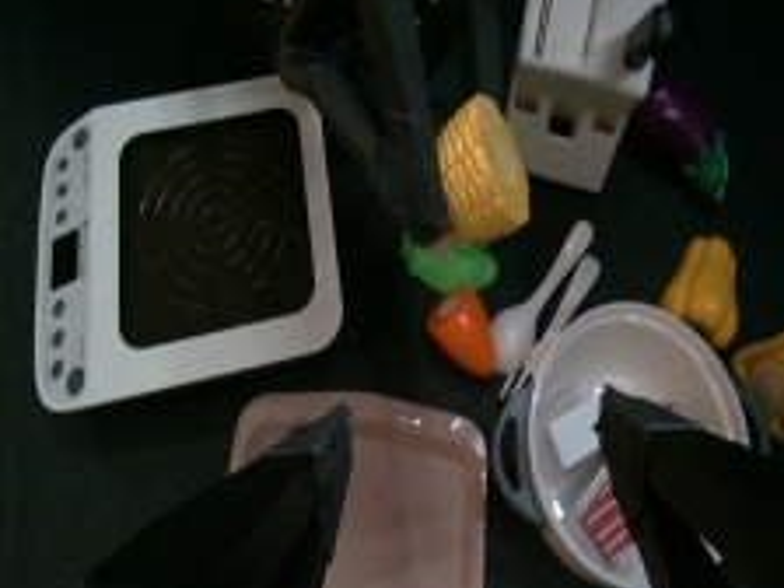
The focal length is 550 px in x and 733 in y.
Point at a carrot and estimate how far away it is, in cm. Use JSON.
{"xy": [467, 330], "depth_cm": 32.5}
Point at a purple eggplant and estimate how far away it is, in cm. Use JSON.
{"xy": [677, 134], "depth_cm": 37.4}
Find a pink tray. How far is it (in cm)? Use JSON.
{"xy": [351, 579], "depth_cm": 30.4}
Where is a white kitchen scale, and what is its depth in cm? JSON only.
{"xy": [197, 229], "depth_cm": 32.9}
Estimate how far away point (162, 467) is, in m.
0.309
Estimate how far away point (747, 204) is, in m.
0.399
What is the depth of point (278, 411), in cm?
31.8
